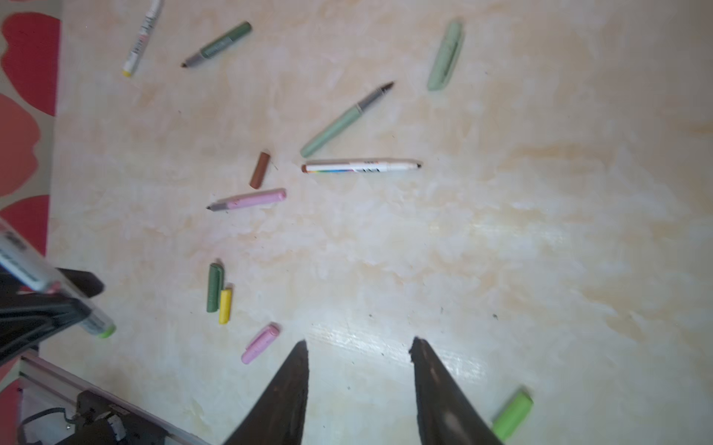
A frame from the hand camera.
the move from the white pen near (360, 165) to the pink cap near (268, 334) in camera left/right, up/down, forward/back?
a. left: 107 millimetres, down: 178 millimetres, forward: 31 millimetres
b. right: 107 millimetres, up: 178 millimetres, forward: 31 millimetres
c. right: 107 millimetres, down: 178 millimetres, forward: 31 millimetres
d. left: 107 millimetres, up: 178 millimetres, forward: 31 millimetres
a.
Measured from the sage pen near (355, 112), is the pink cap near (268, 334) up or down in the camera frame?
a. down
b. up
a.
